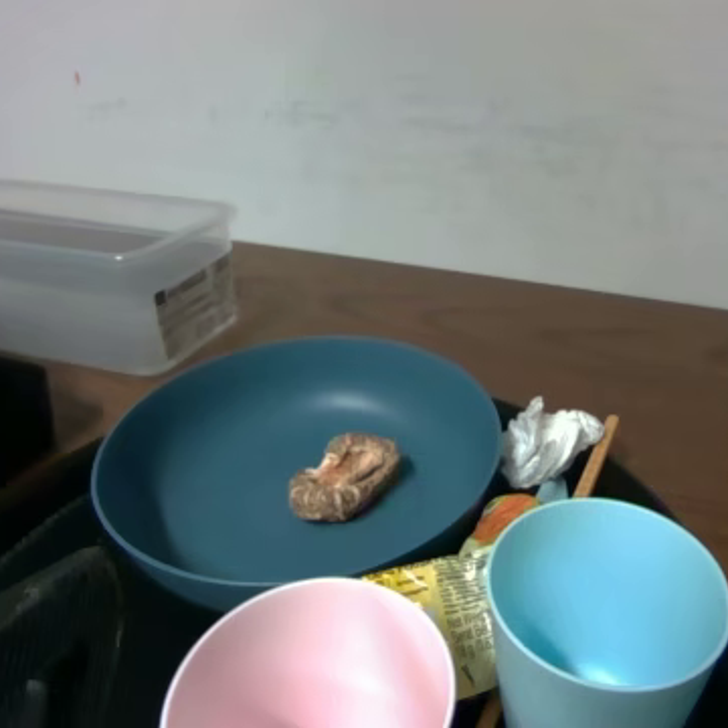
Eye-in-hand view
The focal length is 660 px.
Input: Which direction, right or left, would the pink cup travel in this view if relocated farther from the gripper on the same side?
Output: left
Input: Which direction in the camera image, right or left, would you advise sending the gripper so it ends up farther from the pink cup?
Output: right
